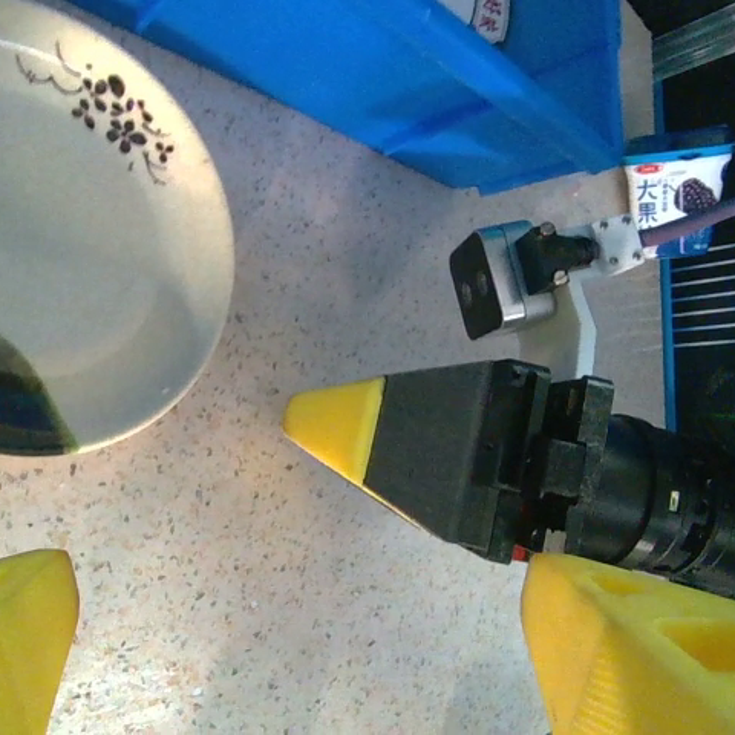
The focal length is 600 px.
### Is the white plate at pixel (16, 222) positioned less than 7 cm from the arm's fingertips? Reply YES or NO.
NO

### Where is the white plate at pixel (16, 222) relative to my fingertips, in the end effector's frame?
left 9.9 cm; up 2.4 cm; forward 13.7 cm

